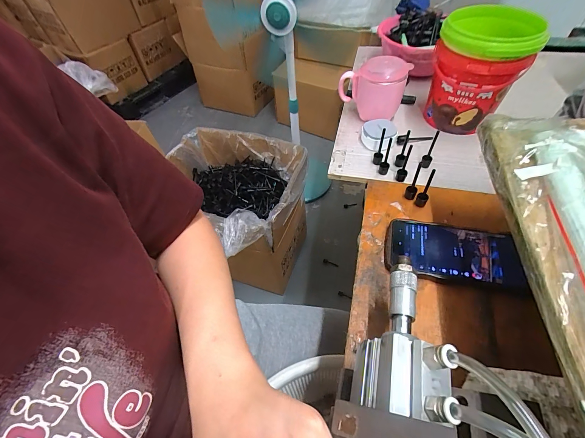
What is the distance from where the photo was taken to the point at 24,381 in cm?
14.8

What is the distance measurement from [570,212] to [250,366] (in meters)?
0.253

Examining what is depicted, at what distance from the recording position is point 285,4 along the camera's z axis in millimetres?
796

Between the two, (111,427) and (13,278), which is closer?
(13,278)

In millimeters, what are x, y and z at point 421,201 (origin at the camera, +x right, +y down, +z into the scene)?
(179, -24, 397)

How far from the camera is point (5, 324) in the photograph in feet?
0.463

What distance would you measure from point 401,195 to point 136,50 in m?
2.216

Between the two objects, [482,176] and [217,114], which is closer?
[482,176]

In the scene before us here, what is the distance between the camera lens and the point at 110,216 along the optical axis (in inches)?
7.21

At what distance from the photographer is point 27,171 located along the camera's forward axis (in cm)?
14.9

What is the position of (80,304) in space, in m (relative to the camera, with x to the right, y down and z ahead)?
(-0.120, 0.049, 0.163)

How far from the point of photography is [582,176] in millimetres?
222

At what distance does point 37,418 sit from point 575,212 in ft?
1.177

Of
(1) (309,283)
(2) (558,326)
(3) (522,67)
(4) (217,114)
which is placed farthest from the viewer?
(4) (217,114)

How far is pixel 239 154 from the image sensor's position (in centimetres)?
105.1

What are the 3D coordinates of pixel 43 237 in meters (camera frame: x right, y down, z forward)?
(-0.130, 0.010, 0.150)

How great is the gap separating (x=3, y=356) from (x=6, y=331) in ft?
0.038

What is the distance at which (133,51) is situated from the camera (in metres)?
1.925

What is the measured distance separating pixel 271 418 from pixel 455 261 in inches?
10.54

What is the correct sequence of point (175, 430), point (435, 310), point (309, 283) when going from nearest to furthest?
1. point (175, 430)
2. point (435, 310)
3. point (309, 283)

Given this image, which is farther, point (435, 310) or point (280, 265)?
point (280, 265)

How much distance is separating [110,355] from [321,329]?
389 mm

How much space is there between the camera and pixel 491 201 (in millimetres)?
402
